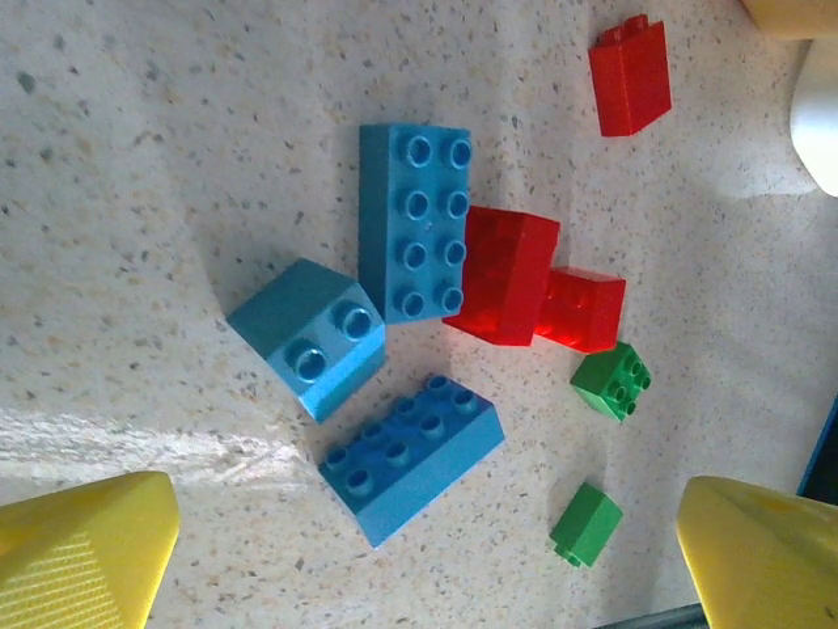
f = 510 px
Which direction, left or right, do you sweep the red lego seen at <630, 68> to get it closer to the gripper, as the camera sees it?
left
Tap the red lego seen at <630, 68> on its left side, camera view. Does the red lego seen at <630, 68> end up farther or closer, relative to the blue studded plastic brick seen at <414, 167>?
farther
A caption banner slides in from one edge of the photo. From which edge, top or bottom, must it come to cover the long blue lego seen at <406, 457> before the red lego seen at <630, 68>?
bottom
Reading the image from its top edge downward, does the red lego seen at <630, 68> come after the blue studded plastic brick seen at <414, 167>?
no
